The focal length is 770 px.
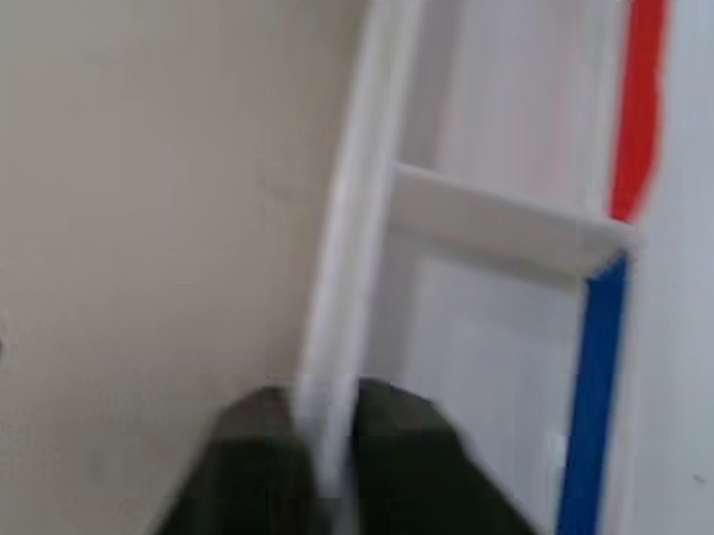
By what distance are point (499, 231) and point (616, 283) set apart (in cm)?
2.0

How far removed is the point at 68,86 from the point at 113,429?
5.5 cm

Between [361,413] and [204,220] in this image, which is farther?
[204,220]

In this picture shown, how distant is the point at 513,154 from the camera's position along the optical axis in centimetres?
12.5

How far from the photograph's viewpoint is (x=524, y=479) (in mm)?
111

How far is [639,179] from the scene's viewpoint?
13.0 cm

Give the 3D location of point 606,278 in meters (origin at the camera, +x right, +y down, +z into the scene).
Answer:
(0.037, 0.002, 0.122)

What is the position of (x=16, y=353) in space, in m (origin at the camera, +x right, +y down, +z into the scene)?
(-0.048, 0.012, 0.102)

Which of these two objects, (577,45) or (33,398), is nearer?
(33,398)

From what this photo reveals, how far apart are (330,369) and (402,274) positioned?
0.02 meters

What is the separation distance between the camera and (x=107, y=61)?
0.12 metres

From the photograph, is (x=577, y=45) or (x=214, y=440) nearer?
(x=214, y=440)

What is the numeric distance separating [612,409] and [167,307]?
6.6 centimetres

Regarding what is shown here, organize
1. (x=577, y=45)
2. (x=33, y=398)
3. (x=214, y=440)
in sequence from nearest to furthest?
(x=214, y=440)
(x=33, y=398)
(x=577, y=45)

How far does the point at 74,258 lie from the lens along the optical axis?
0.357 feet

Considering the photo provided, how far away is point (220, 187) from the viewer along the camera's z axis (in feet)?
0.38

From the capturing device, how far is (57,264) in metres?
0.11

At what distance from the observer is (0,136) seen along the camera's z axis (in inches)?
4.43

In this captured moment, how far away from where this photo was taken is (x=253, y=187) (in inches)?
4.65

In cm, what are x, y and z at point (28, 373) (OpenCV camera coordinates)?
(-4.6, 1.5, 10.2)

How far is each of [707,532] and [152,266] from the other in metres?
0.09

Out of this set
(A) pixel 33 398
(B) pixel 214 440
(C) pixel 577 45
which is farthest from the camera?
(C) pixel 577 45
